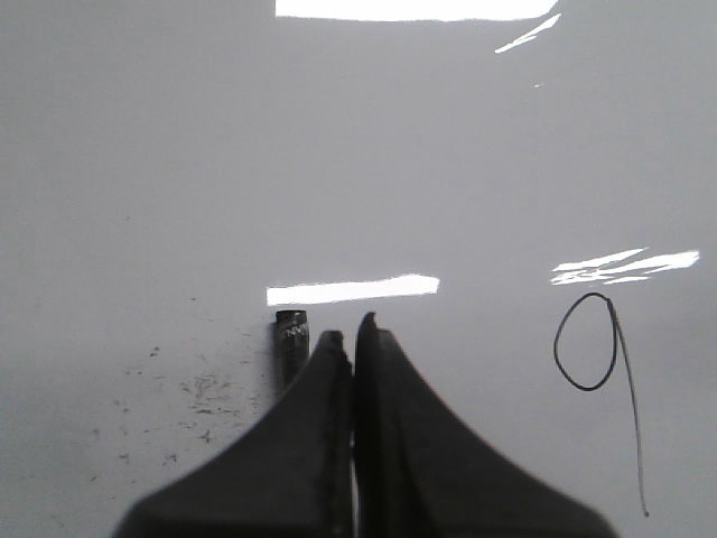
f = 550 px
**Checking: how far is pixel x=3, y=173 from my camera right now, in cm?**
36 centimeters.

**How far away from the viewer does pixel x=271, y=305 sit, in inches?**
15 inches.

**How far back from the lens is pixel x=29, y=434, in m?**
0.34 meters.

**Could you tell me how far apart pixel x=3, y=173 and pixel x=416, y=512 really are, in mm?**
388 millimeters.

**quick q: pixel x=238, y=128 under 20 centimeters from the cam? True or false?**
False.

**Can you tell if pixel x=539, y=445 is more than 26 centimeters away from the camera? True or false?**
True.

